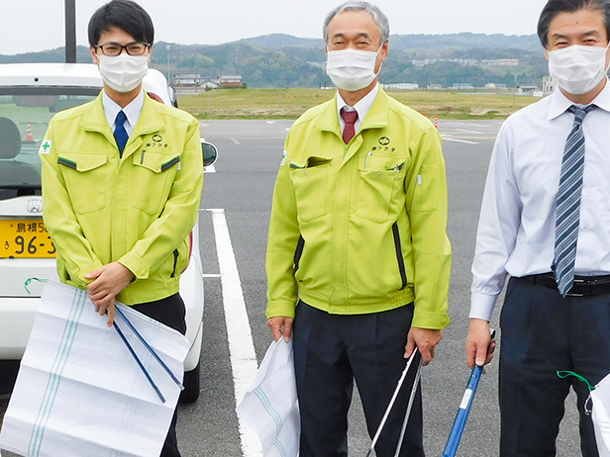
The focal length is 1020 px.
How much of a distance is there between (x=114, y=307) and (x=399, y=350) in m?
0.93

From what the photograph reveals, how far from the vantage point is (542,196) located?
3.11m

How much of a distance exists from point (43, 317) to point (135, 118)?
29.2 inches

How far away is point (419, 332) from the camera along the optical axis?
128 inches

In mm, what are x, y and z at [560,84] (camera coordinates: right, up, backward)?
(729, 412, -3103)

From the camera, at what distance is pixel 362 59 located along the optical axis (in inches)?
129

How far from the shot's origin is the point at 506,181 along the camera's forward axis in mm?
3183

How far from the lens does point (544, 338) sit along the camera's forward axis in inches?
123

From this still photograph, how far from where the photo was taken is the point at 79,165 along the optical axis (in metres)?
3.32

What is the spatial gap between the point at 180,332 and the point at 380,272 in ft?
2.42

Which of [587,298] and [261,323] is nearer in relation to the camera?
[587,298]

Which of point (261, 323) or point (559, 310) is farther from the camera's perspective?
point (261, 323)

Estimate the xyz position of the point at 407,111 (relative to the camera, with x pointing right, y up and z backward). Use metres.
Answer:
(0.32, 0.37, -3.33)

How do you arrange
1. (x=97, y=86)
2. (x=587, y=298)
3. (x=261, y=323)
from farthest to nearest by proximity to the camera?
(x=261, y=323)
(x=97, y=86)
(x=587, y=298)

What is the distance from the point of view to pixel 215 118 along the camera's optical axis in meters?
43.9

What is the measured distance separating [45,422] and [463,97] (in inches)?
3071

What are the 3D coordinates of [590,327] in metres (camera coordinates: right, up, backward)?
(0.81, -0.29, -3.05)

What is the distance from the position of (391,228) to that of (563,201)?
510 millimetres

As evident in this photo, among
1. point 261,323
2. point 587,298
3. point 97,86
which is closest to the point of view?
point 587,298

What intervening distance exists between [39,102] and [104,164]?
166cm

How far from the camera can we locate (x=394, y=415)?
3338 millimetres

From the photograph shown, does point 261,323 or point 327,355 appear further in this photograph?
point 261,323

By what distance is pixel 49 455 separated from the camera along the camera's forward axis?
3.39m
